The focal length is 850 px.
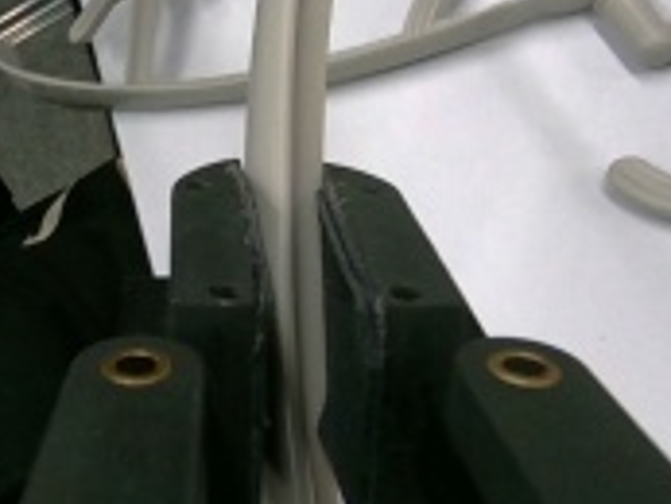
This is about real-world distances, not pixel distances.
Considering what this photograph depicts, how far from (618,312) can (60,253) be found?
270 millimetres

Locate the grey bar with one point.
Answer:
(296, 67)

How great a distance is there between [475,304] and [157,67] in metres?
0.16

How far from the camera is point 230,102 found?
29.5cm

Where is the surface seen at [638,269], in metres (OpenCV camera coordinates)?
(0.076, 0.004, 0.230)

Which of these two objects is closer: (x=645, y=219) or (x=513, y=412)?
(x=513, y=412)

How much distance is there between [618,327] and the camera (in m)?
0.23

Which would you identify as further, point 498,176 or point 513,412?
point 498,176

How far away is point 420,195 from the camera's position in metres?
0.26

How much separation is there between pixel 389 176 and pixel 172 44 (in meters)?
0.11

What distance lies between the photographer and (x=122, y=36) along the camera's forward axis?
0.33 meters

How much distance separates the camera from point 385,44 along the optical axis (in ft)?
0.90

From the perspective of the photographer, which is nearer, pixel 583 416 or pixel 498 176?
pixel 583 416

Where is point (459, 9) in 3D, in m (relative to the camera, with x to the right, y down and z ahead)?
(0.040, -0.081, 0.284)

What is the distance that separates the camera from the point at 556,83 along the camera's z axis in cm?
26.1

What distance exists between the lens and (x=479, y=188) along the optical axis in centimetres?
25.3

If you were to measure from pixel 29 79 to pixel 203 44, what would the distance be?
69 mm

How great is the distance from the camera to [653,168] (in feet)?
0.77
